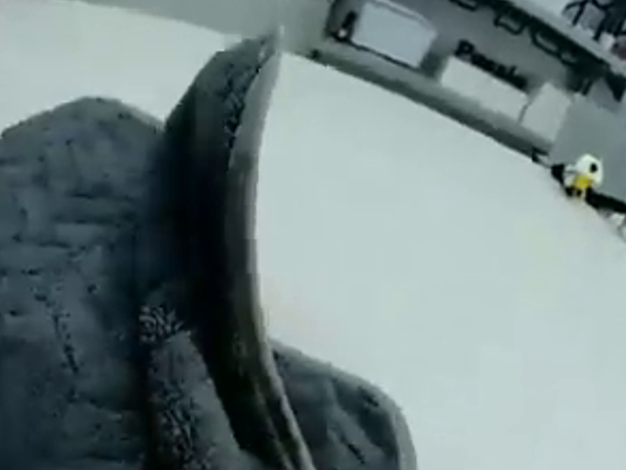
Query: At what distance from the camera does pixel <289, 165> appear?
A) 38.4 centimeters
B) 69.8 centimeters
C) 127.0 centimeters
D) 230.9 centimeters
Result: A
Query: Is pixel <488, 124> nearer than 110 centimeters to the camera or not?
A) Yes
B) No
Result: B
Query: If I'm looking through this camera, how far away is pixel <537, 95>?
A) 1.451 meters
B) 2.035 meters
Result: B
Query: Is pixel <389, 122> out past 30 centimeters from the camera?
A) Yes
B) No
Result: A
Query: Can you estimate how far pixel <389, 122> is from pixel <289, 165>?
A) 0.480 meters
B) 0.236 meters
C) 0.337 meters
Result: C
